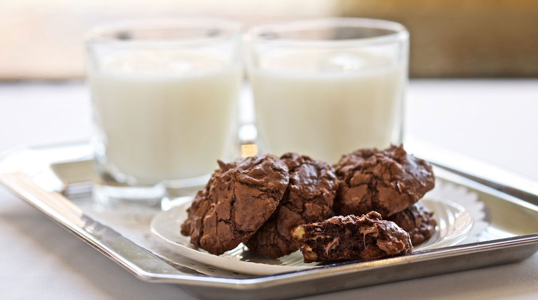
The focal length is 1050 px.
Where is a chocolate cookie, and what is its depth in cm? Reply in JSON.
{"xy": [351, 238], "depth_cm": 44.3}
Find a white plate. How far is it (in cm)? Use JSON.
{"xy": [287, 263], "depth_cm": 47.0}
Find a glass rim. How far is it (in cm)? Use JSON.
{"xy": [329, 24], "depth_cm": 63.1}
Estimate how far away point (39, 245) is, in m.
0.526
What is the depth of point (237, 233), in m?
0.463
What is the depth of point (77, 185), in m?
0.635
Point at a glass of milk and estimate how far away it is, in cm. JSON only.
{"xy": [162, 102], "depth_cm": 58.7}
